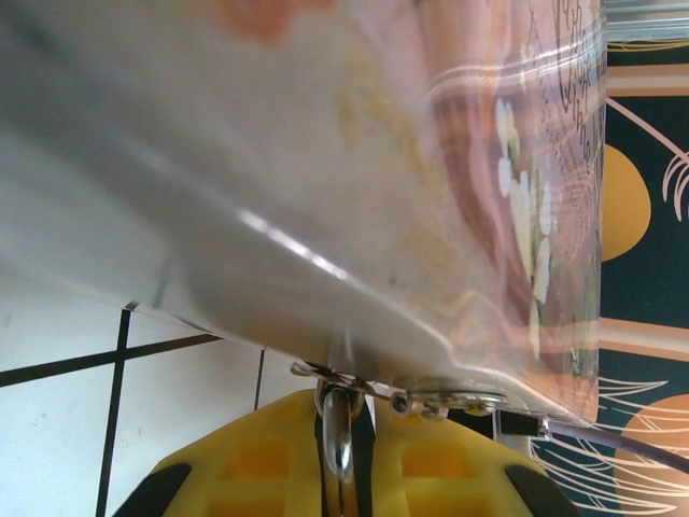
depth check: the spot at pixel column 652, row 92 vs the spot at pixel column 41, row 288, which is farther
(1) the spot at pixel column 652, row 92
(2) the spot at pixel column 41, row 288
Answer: (1)
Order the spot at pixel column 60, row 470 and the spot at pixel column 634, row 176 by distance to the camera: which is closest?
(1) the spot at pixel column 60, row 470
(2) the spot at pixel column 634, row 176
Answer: (1)
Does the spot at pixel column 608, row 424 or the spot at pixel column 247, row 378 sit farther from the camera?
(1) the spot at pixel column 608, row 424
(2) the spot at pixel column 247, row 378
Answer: (1)
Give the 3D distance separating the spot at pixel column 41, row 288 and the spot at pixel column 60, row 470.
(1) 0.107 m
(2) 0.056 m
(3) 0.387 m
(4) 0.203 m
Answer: (2)
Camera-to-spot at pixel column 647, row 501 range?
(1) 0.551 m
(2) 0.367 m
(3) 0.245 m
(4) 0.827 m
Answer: (1)
